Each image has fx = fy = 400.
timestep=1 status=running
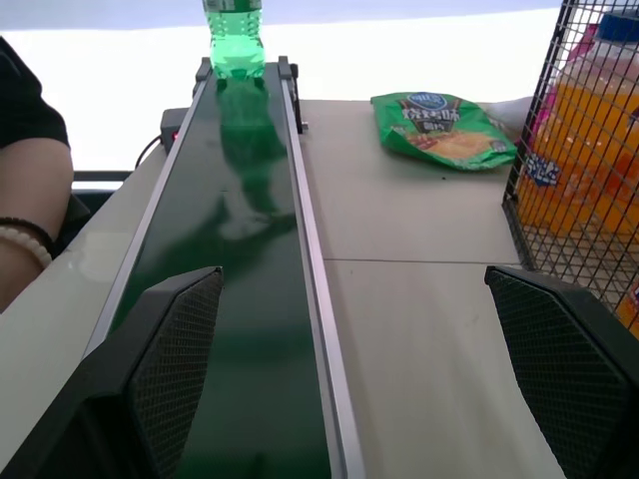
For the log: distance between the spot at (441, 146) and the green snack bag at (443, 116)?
About 6.4 centimeters.
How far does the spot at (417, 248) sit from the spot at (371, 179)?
About 11.3 centimeters.
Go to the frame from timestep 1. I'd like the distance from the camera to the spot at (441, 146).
About 42.6 centimeters.
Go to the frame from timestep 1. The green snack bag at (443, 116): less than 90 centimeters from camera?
Yep.
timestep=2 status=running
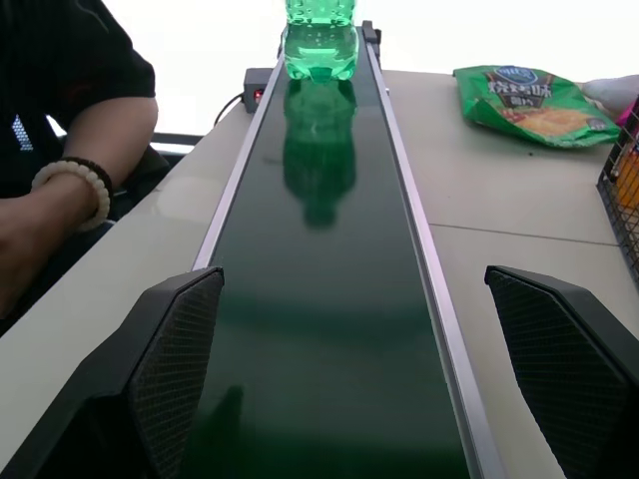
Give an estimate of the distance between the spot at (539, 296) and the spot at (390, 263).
About 7.7 centimeters.
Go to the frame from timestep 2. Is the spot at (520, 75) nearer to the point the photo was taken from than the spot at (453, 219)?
Nope.
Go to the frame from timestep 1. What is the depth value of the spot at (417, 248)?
About 30.8 centimeters.
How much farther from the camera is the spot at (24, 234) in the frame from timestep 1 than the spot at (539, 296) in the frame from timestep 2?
28.0 centimeters.
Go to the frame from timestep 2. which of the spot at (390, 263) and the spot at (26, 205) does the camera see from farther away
The spot at (26, 205).
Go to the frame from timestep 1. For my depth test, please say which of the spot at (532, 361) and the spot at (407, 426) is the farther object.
The spot at (407, 426).
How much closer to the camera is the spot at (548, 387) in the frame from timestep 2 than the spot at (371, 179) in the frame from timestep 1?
31.8 centimeters.
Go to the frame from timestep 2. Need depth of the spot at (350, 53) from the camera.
About 31.1 centimeters.
